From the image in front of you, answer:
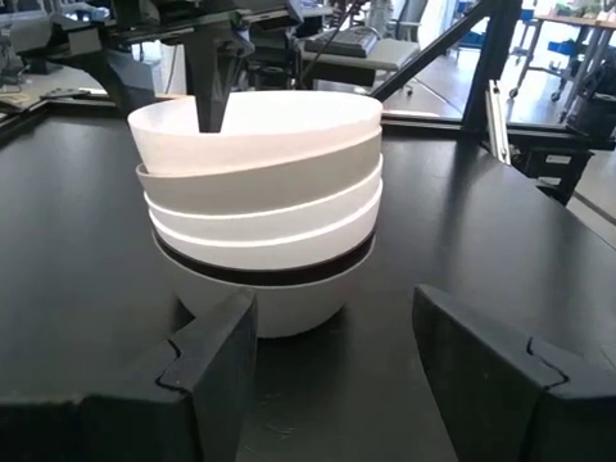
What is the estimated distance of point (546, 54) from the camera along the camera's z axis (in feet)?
14.637

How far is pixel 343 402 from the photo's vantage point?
0.250 metres

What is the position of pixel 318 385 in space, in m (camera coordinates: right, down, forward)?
(0.007, 0.097, 0.259)

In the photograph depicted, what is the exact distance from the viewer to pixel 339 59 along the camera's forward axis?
3.459ft

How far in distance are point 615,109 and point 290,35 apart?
583mm

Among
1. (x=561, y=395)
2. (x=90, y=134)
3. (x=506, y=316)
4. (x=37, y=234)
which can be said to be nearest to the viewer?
(x=561, y=395)

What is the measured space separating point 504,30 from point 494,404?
29.34 inches

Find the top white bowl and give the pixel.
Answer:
(258, 128)

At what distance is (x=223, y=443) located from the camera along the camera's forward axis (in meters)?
0.074

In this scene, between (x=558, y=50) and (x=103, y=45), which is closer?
(x=103, y=45)

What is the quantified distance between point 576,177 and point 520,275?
0.536 metres

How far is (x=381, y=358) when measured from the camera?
283 millimetres

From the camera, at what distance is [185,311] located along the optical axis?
305 mm

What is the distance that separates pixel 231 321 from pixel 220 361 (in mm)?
12

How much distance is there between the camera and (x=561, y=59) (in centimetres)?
432.9

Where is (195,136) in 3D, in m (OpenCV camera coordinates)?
(-0.053, -0.045, 0.196)

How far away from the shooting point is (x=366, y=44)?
1134 millimetres

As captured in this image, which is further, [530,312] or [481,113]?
[481,113]
